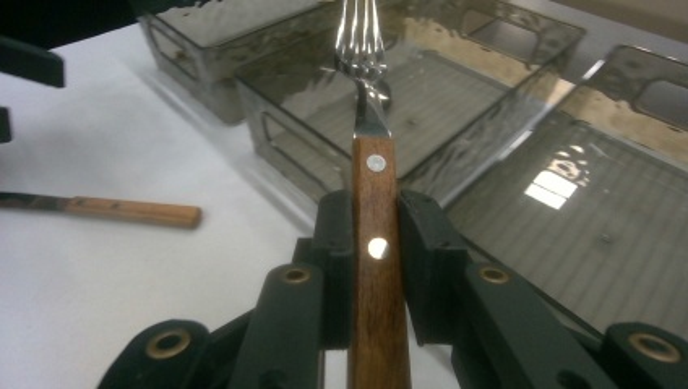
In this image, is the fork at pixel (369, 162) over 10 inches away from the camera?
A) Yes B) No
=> B
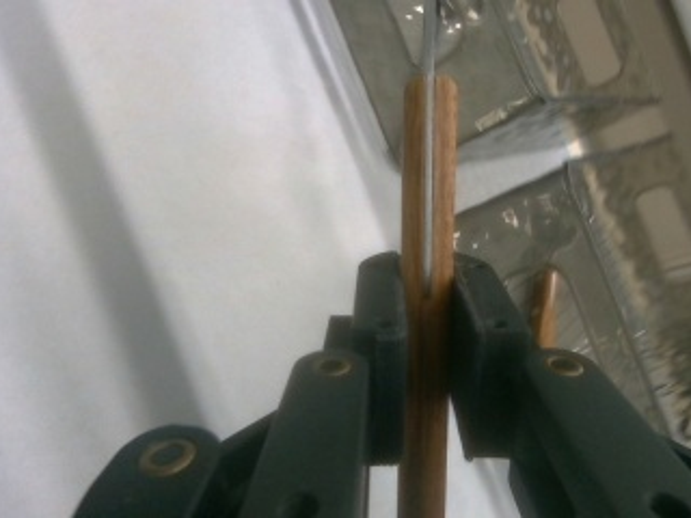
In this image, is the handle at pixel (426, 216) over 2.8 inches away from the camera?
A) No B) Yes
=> B
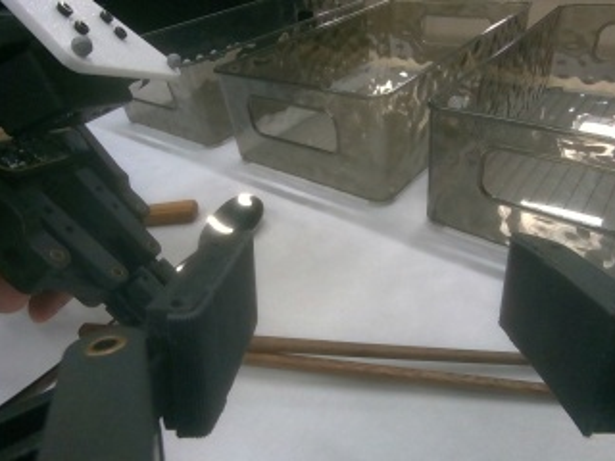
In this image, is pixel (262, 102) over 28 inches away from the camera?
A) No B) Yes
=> A
